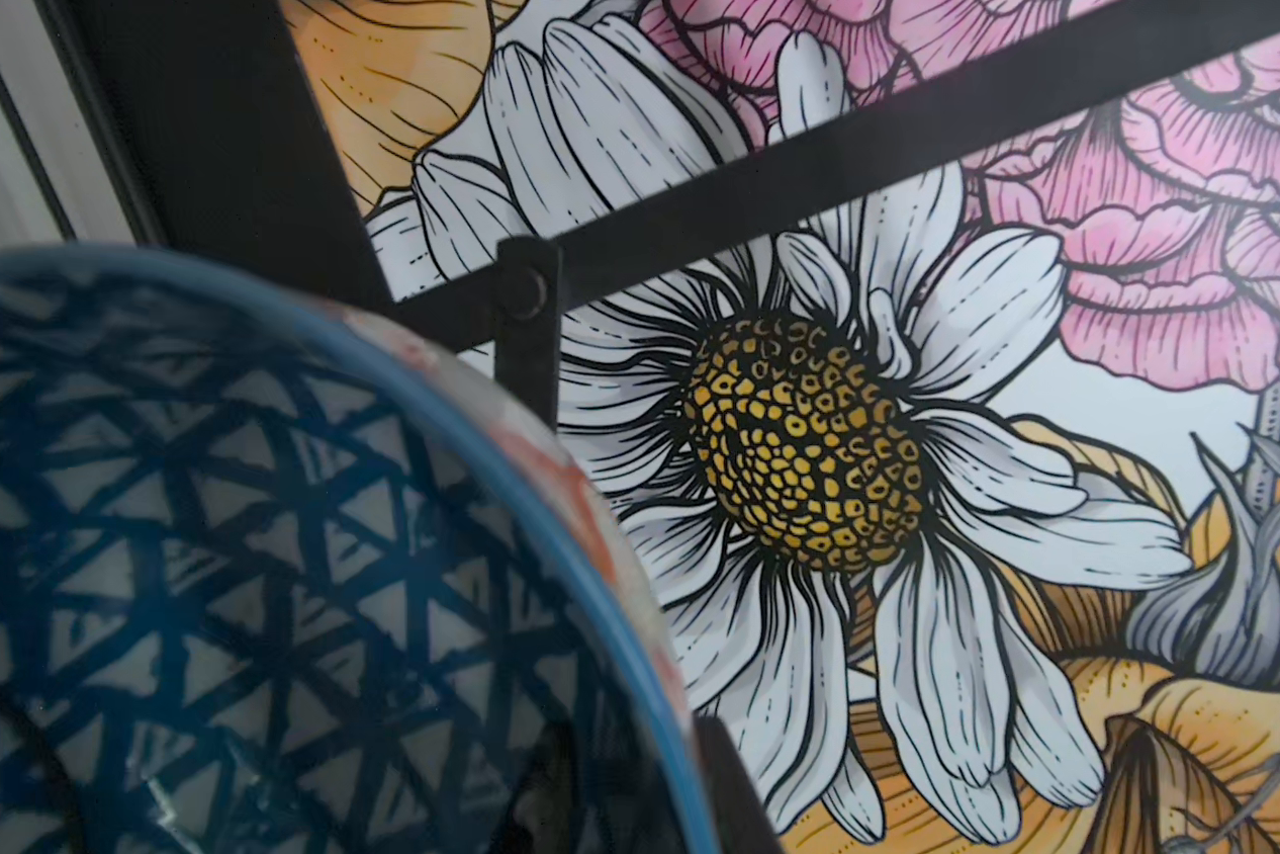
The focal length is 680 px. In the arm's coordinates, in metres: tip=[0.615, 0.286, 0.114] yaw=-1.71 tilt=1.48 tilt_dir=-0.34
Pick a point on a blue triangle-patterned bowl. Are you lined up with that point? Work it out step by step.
Blue triangle-patterned bowl: pixel (153, 564)
Going straight down, the gripper lands at: (251, 838)
Gap right in the image ~ -0.037 m
Gap up in the image ~ 0.026 m
Image right, in the arm's axes = (cos(yaw), sin(yaw)) = (cos(-1.71), sin(-1.71)) = (-0.139, -0.990)
Image up, in the arm's axes = (-sin(yaw), cos(yaw)) = (0.990, -0.139)
Move = gap right * image right + gap up * image up = -0.037 * (-0.139, -0.990) + 0.026 * (0.990, -0.139) = (0.031, 0.033) m
Target = tip + move = (0.615, 0.286) + (0.031, 0.033) = (0.646, 0.319) m
Distance to move = sqrt(0.031**2 + 0.033**2) = 0.045 m
Lined up (within 0.02 m)? 0.045 >= 0.02, so no
